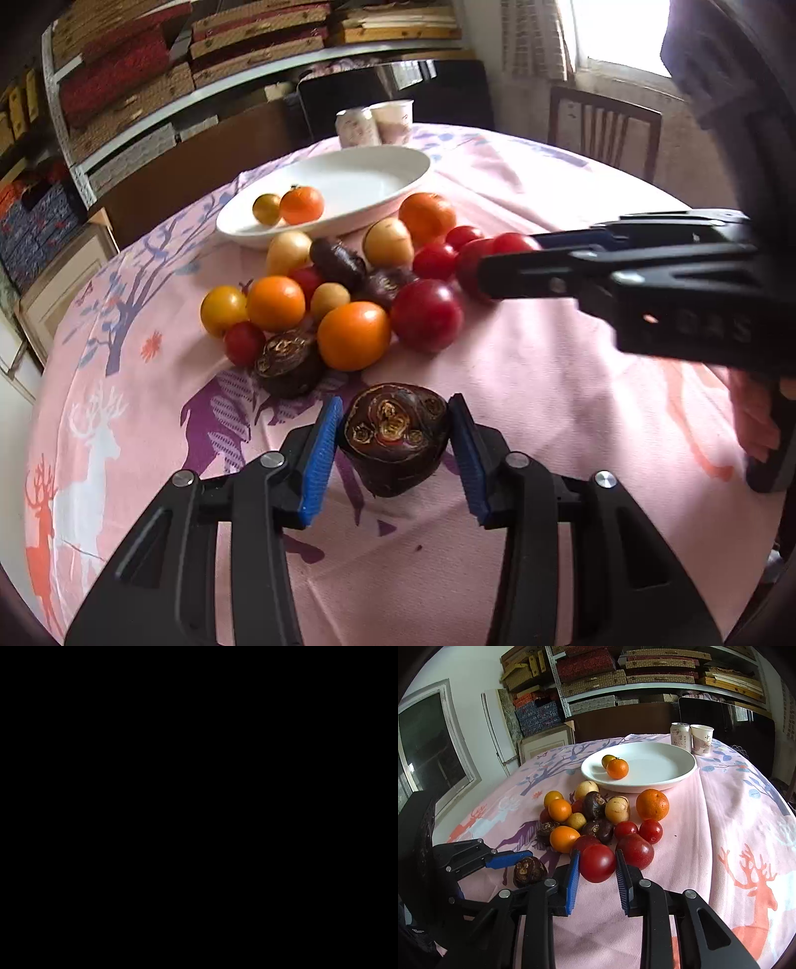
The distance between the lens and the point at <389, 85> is 96.9 centimeters.
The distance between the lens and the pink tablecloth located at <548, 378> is 14.3 centimeters.
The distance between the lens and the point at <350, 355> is 14.9 centimeters.
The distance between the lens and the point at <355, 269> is 19.5 centimeters.
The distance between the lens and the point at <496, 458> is 7.9 centimeters.
